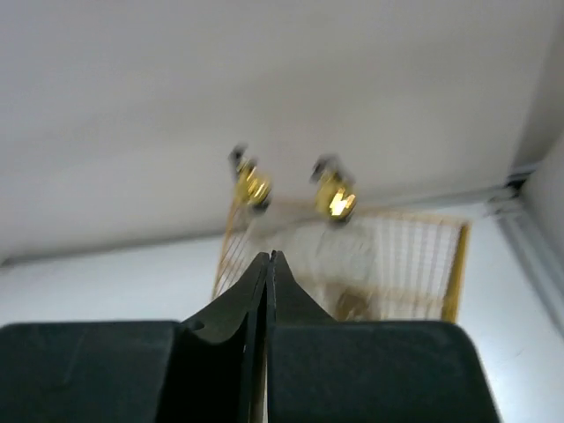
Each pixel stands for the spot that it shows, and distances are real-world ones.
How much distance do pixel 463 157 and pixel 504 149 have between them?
6.5cm

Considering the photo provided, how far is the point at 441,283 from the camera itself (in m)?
0.53

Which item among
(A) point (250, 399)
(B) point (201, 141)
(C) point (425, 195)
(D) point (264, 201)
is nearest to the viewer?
(A) point (250, 399)

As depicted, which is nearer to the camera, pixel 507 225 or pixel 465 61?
pixel 465 61

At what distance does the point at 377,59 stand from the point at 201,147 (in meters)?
0.30

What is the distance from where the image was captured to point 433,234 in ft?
1.96

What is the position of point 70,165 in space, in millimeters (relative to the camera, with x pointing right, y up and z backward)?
(-379, 87, -615)

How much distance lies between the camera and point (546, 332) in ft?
1.51

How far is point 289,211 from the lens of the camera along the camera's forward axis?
688 millimetres

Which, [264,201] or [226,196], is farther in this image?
[226,196]

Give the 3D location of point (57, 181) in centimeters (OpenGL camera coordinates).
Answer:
(-42.2, 6.2, -64.4)

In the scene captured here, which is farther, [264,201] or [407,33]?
[407,33]

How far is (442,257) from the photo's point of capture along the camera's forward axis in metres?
0.56

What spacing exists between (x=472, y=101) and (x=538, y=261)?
0.883ft

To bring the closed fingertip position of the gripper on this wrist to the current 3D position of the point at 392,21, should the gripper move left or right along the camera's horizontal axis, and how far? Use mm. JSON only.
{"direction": "right", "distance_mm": 143}

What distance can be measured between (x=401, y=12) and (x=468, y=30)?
9.3 cm

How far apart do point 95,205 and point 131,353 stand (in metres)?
0.75

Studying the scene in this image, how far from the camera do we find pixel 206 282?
0.64 metres

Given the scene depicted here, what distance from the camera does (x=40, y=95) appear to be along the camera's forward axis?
0.52 meters

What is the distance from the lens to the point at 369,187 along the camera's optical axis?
25.25 inches

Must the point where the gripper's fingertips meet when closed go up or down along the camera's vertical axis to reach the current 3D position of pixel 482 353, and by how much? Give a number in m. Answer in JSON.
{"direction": "down", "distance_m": 0.167}

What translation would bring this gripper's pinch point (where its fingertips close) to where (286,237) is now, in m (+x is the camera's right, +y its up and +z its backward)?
(0.011, -0.025, -0.508)

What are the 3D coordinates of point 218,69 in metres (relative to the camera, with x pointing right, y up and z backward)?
(-0.090, 0.202, -0.484)

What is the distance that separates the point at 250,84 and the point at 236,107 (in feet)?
0.14

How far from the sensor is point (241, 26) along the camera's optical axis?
444 mm

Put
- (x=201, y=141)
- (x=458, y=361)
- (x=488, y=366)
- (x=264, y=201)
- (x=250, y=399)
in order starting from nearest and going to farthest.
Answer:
(x=458, y=361) < (x=250, y=399) < (x=264, y=201) < (x=488, y=366) < (x=201, y=141)

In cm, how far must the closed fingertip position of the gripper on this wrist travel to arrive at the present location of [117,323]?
11.5
